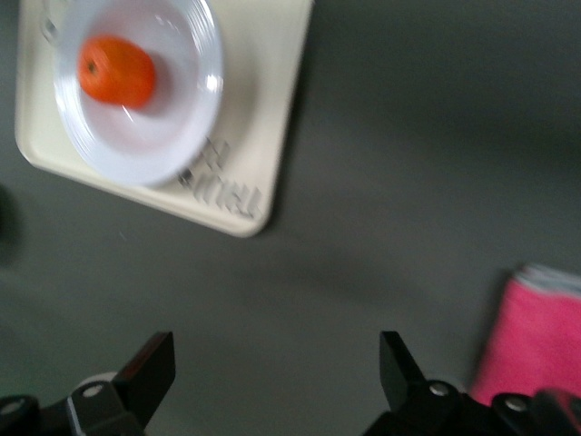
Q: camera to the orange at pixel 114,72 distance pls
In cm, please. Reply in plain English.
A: From the lens, the orange at pixel 114,72 is about 33.7 centimeters away.
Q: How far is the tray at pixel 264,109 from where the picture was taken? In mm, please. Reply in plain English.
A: In camera coordinates, the tray at pixel 264,109 has a depth of 336 millimeters.
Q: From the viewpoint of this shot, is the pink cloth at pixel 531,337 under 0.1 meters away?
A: no
